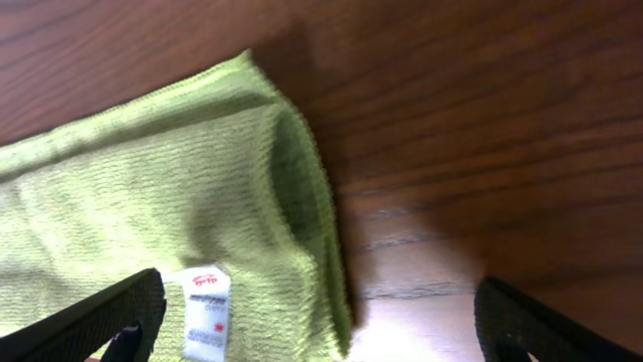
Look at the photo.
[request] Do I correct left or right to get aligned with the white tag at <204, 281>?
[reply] left
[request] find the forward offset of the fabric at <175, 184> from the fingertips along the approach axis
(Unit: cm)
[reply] 2.5 centimeters
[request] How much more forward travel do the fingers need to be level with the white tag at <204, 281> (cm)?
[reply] 1.9 centimeters
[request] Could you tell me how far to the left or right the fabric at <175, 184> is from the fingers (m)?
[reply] left by 0.047 meters
